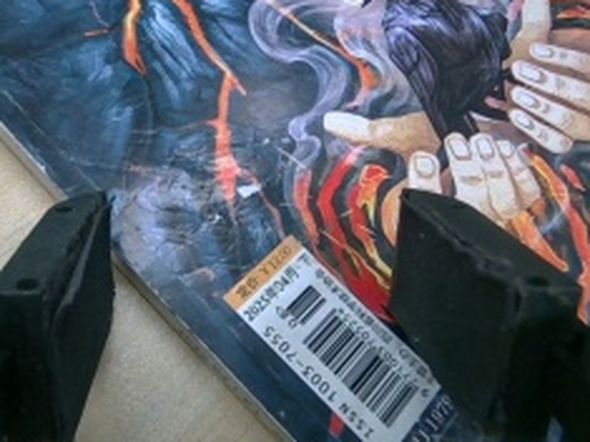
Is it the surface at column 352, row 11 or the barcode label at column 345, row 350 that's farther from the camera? I think the surface at column 352, row 11.
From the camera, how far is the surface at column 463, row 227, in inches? It's 3.4 in away.
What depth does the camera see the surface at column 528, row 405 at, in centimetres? About 7.6 cm from the camera.
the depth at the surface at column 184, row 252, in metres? 0.092 m from the camera.
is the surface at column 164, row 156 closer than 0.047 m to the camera no
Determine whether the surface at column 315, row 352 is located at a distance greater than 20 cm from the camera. no
